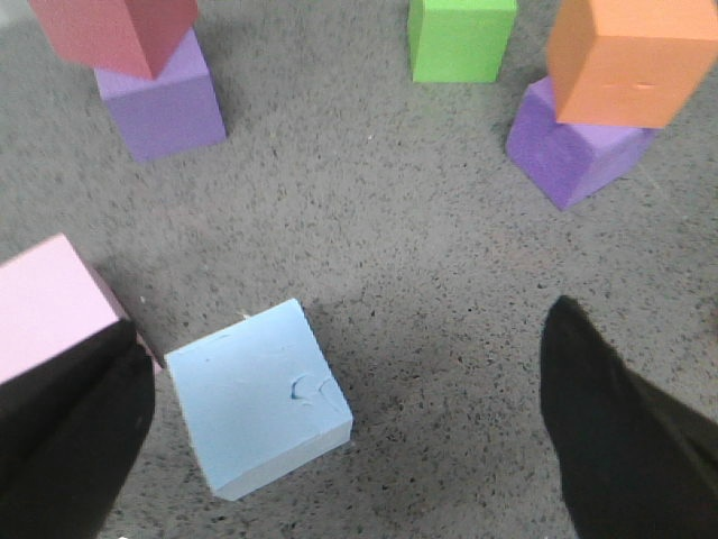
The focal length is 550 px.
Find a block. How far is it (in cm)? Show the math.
Pixel: (265, 409)
Edges: (189, 432), (328, 368)
Size in pixels = √((328 − 189)² + (432 − 368)²) = 153 px
Real size ≈ 6.1 cm
Distance = focal length × real size ÷ size in pixels = 550 × 6.1 ÷ 153 = 21.9 cm
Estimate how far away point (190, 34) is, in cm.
33.0
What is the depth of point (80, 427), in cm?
7.4
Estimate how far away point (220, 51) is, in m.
0.410
